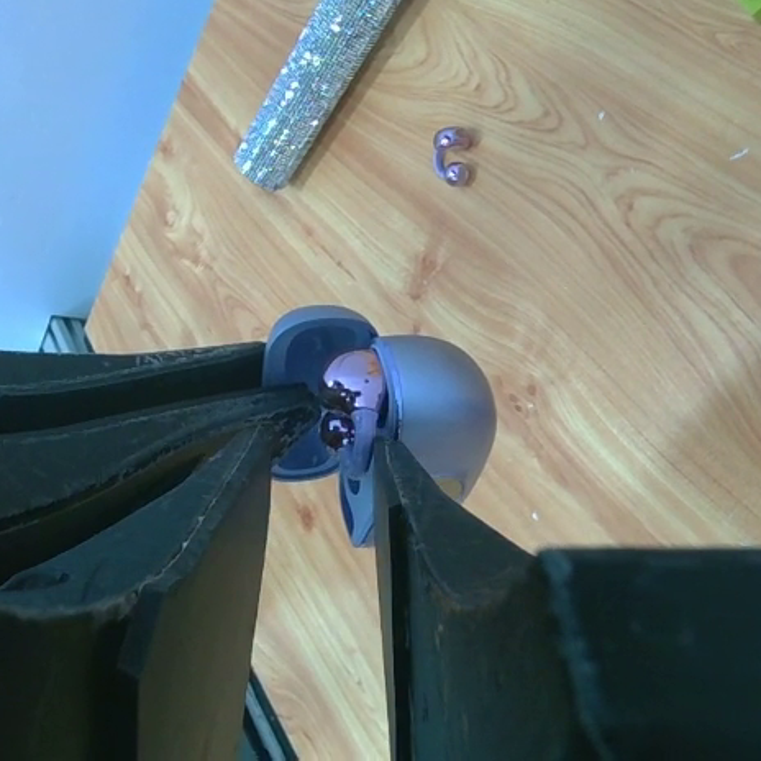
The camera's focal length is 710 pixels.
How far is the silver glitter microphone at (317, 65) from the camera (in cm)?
41.0
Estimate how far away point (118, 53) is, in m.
0.601
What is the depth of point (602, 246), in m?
0.310
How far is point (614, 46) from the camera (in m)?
0.311
